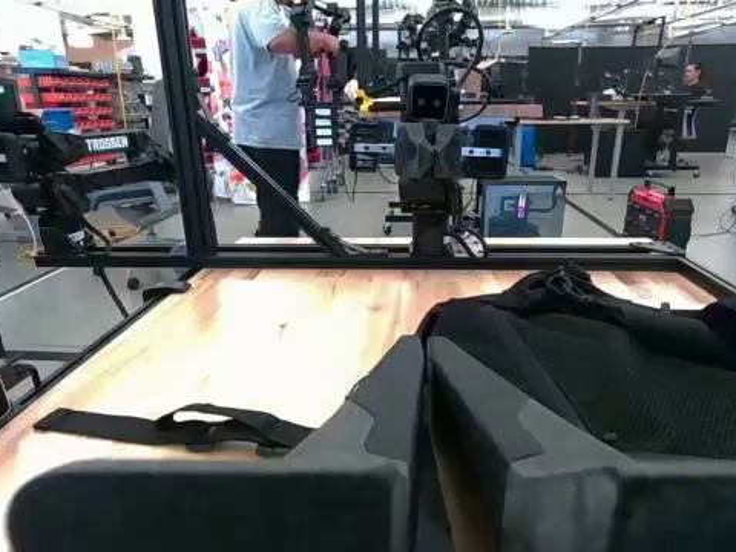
The camera sees the point at 445,381 at a depth of 84mm.
The camera sees the point at 118,157 at a depth of 808mm.
The camera sees the point at 227,278 at a depth of 756mm.
The camera sees the point at 684,335 at a depth of 318mm.
